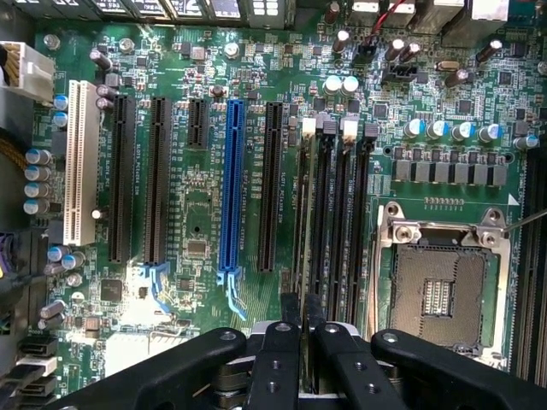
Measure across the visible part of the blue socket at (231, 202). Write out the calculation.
Real span ≈ 9.0 cm
Edges: (228, 272), (237, 99)
Span in the image = sqrt((237 - 228)^2 + (272 - 99)^2) = 173 px
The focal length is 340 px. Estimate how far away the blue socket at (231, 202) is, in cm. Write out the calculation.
Depth = focal length * real span / span in the image = 340 * 9.0 / 173 = 17.7 cm
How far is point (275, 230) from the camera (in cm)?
18.1
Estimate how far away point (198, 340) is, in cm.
10.0
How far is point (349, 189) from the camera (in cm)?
18.3
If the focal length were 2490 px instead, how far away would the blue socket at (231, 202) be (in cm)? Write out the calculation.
Depth = focal length * real span / span in the image = 2490 * 9.0 / 173 = 129.5 cm
